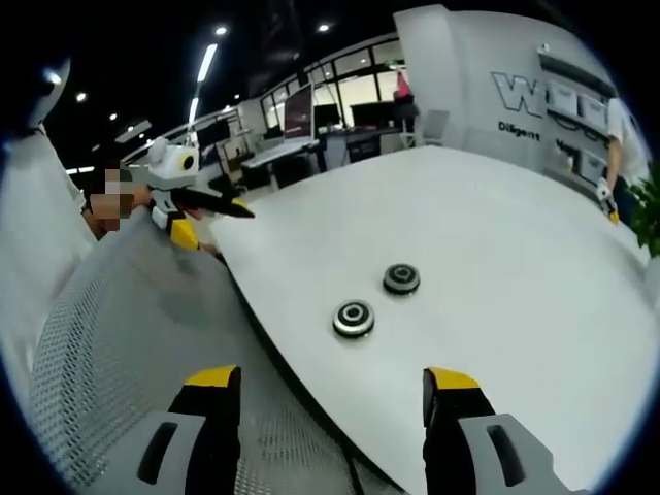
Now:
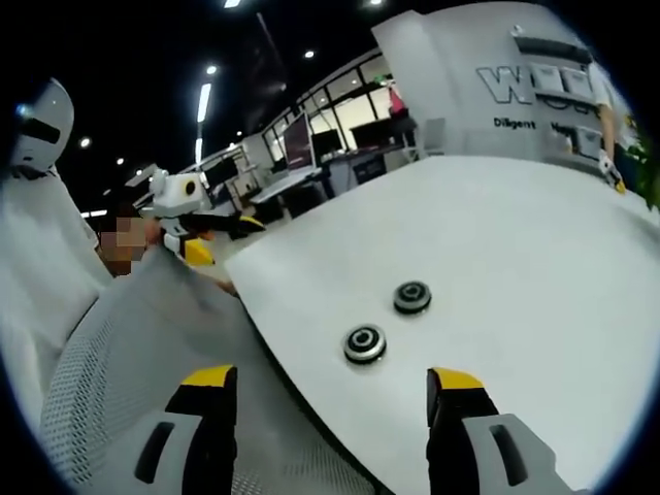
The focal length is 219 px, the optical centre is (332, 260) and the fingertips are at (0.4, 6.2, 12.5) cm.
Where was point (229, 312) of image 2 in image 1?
[211, 274]
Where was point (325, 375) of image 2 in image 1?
[313, 347]
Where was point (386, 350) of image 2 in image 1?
[374, 327]
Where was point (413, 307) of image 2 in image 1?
[402, 289]
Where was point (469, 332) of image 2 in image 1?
[454, 321]
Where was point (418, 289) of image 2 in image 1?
[408, 272]
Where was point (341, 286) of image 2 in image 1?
[332, 260]
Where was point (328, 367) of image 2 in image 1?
[316, 340]
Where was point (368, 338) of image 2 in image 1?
[358, 314]
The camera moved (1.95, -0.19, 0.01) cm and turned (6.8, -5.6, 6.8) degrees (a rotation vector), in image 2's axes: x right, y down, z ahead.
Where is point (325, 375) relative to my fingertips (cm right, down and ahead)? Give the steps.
Match in image 1: (313, 347)
Lens distortion: small
With the camera's turn undone = (313, 347) rotated by (-6.8, 5.6, -6.8) degrees = (347, 379)
Shift in x = 347 − 325 = 22 px
Pixels from centre = 347 − 332 = 15 px
Depth = (focal length × move right − pixels from centre × move ahead) / shift = (219 × 1.95 − 15 × 0.01) / 22 = (427.05 − 0.15) / 22 = 426.9 / 22 = 19.4 cm
Right of the camera ≈ -0.7 cm
Down from the camera ≈ 11.4 cm
From the fingertips = (right, down, depth) − fingertips = (-0.7, 11.4, 19.4) − (0.4, 6.2, 12.5) = (-1.1, 5.2, 6.9) cm
Between the fingers? no
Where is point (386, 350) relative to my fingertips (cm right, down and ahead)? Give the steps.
Match in image 1: (374, 327)
Lens distortion: too large to triangulate
Depth by eye ≈ 20.2 cm
Right of the camera ≈ 5.4 cm
Down from the camera ≈ 9.0 cm
From the fingertips = (right, down, depth) − fingertips = (5.4, 9.0, 20.2) − (0.4, 6.2, 12.5) = (5.0, 2.8, 7.7) cm
Between the fingers? no
